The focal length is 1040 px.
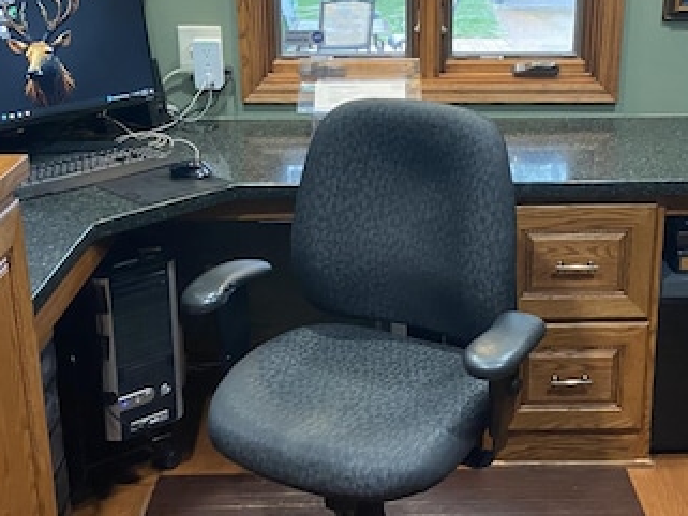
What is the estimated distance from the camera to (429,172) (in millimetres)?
2023

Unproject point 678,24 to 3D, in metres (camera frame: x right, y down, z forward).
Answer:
(0.92, -0.64, 2.79)

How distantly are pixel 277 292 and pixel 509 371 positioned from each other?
1.39 meters

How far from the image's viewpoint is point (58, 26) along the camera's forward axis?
2.50 metres

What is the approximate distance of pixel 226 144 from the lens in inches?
107

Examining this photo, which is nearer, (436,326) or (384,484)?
(384,484)

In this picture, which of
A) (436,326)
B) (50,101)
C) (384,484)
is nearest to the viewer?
(384,484)

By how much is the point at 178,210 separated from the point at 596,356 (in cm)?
107

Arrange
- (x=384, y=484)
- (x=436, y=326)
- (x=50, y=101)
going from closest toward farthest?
(x=384, y=484), (x=436, y=326), (x=50, y=101)

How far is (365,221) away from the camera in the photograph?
2.12 meters

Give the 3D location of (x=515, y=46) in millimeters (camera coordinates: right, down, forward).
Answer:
(488, -604, 2920)

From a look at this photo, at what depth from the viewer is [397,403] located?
6.40 feet

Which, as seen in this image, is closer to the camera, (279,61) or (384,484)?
(384,484)

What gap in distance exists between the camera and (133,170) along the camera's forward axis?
2449mm

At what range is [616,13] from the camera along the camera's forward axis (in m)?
2.76

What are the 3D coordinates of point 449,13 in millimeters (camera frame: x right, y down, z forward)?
(292, -680, 2861)

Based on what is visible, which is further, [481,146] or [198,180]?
[198,180]

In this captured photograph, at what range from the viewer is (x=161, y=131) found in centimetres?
281

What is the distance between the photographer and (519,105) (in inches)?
113

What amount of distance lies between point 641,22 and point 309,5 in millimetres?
921

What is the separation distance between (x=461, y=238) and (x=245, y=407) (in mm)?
513

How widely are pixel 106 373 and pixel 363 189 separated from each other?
804 mm

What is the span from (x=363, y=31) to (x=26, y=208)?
1109 mm
